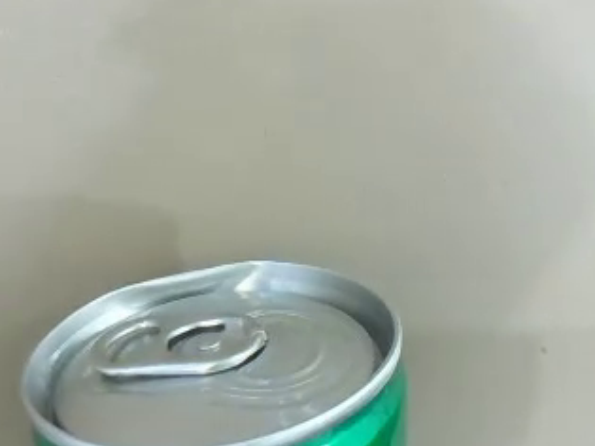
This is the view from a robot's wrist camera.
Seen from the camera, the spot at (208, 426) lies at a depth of nine centimetres.
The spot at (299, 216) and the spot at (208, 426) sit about five centimetres from each other.
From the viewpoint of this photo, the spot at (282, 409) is nine centimetres away.
